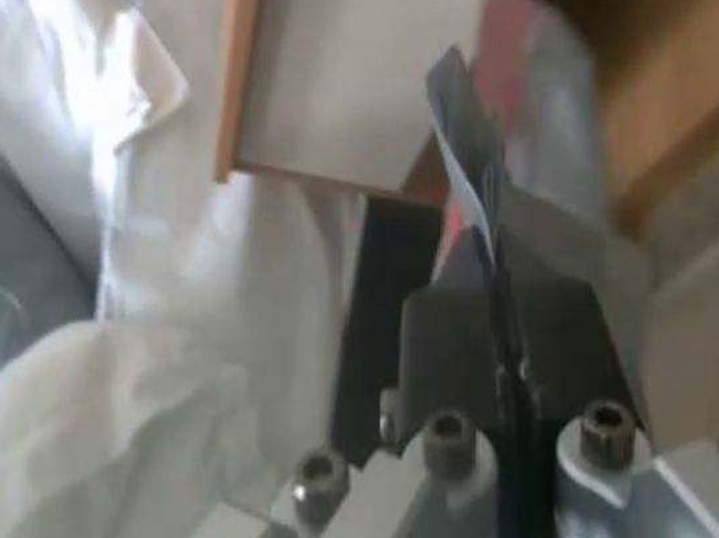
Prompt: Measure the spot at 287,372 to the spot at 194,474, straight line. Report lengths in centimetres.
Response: 12.7 cm.

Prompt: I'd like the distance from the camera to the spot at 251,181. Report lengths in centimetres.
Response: 62.0 cm.

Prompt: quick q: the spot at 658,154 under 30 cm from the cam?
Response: Nope.

